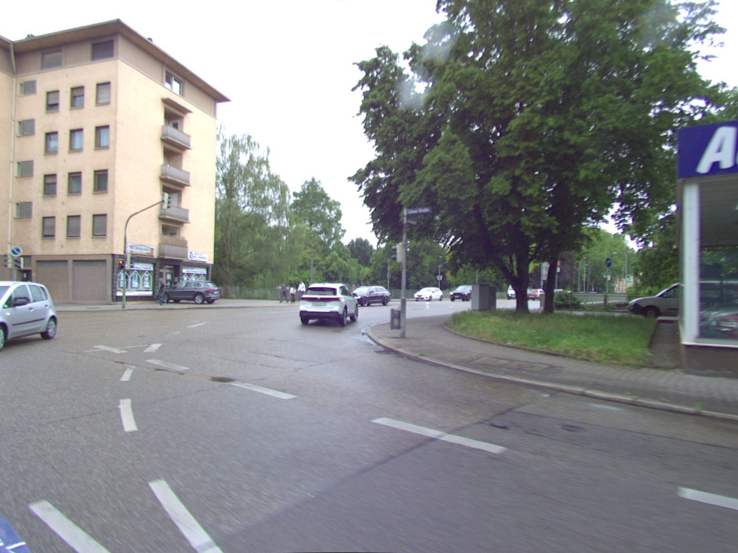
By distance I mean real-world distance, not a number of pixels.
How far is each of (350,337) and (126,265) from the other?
18.3m

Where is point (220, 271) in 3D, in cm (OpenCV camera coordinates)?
(-1632, -54, 4968)

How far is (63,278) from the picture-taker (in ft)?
98.7

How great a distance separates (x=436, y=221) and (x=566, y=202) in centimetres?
622

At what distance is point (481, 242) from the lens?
2006 cm

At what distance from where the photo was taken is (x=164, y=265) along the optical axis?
33592 millimetres

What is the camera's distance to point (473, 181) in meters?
15.5

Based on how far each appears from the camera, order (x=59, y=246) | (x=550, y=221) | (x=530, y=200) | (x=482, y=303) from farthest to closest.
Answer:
(x=59, y=246) > (x=482, y=303) > (x=530, y=200) > (x=550, y=221)

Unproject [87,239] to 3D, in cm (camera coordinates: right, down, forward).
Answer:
(-1859, -239, 2943)

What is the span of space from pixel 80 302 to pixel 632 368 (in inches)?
1249

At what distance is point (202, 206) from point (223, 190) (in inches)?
635

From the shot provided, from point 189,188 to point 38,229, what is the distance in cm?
1061

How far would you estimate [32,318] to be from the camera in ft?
36.5

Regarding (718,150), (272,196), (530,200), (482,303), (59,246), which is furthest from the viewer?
(272,196)

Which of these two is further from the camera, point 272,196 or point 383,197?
point 272,196

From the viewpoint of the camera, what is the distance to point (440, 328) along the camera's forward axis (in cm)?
1750

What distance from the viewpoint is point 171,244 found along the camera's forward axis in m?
33.6

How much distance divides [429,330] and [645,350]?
770cm

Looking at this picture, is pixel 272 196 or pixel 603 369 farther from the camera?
pixel 272 196

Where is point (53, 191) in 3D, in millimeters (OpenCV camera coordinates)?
(-21761, -5741, 30637)

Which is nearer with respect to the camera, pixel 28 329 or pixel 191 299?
pixel 28 329

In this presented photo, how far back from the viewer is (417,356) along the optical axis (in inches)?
427

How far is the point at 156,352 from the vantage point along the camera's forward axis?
10493 mm
